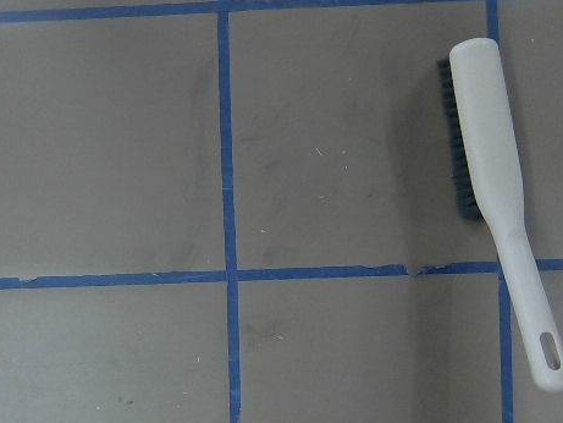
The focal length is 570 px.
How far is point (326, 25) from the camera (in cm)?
49.5
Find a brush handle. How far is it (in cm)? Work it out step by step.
Location: (544, 345)
Edges: (510, 228), (556, 391)
Size in pixels = √((556 − 510)² + (391 − 228)²) = 169 px
Actual size ≈ 12.3 cm
Depth = focal length × actual size ÷ size in pixels = 570 × 12.3 ÷ 169 = 41.5 cm
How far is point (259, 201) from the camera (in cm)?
49.8
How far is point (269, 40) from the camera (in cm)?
49.7
